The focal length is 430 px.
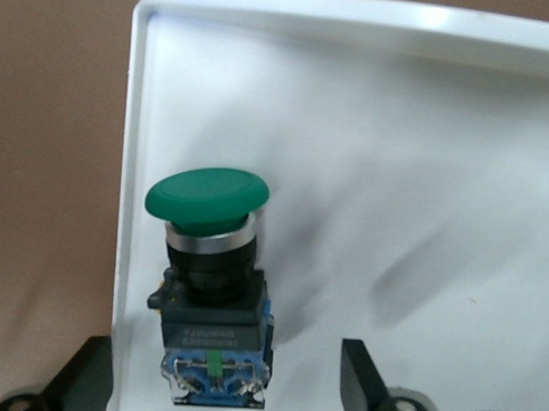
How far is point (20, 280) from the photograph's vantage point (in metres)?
0.254

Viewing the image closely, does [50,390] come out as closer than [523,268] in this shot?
Yes

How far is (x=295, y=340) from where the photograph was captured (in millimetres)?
220

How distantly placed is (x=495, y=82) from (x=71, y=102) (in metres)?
0.201

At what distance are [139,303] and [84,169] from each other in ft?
0.259

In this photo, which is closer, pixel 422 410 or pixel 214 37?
pixel 422 410

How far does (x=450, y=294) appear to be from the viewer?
0.208m

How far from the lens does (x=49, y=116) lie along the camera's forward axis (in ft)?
0.731

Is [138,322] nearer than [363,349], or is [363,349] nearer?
[363,349]

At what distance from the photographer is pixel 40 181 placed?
0.234 m

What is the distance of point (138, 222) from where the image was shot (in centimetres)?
20.6

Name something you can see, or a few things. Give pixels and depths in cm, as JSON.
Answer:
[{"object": "green-capped button", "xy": [206, 200], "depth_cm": 16.1}]

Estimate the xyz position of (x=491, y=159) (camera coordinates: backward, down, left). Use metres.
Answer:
(-0.188, -0.020, -0.093)

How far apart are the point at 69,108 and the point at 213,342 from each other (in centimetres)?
14.3

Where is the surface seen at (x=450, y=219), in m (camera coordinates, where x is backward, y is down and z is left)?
(-0.197, 0.006, -0.079)

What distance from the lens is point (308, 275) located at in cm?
20.9

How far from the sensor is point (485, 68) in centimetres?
17.5

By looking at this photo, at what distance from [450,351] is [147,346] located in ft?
0.503
